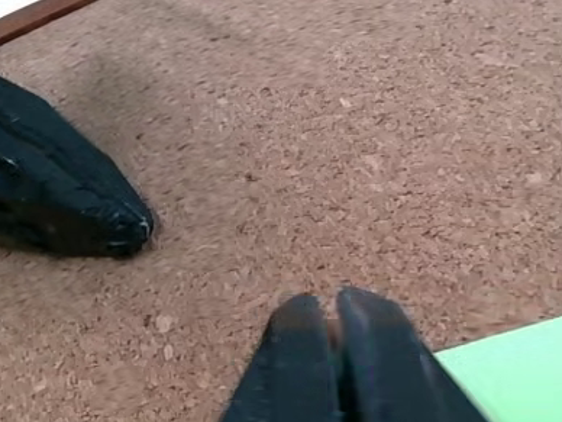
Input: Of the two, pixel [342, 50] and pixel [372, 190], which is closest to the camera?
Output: pixel [372, 190]
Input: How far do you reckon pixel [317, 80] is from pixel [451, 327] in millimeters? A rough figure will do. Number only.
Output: 87
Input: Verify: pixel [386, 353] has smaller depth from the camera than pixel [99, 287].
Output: Yep
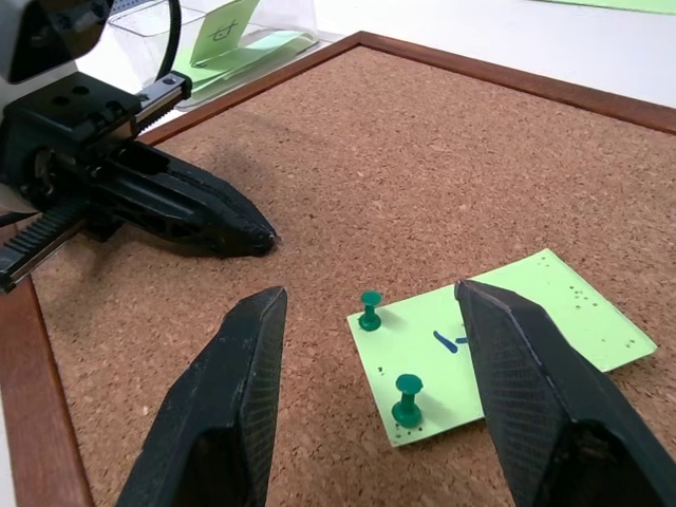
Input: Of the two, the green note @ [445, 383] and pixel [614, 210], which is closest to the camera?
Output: green note @ [445, 383]
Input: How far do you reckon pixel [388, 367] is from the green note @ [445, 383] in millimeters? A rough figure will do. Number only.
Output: 18
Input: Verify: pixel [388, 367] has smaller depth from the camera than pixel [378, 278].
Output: Yep
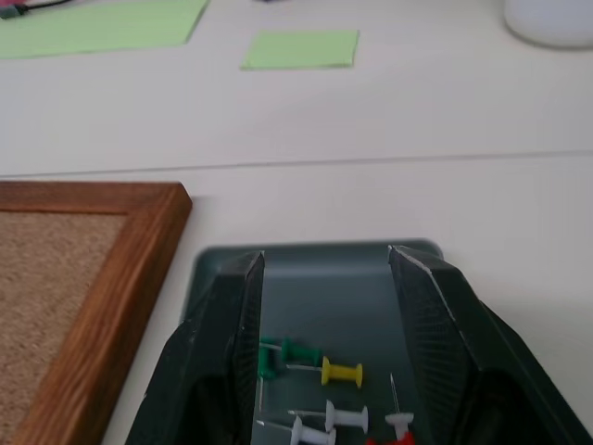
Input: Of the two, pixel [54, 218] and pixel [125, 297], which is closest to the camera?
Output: pixel [125, 297]
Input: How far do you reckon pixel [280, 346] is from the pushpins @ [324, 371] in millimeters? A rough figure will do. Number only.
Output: 19
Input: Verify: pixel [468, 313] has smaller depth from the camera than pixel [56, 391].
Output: Yep
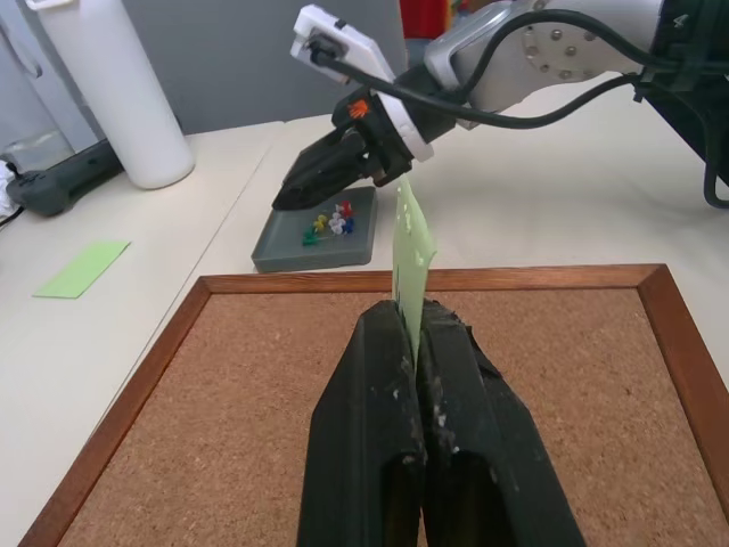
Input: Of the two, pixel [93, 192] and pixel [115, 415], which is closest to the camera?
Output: pixel [115, 415]
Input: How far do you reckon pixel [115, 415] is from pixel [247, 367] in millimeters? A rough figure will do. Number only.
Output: 74
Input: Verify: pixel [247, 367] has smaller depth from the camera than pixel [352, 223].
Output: Yep
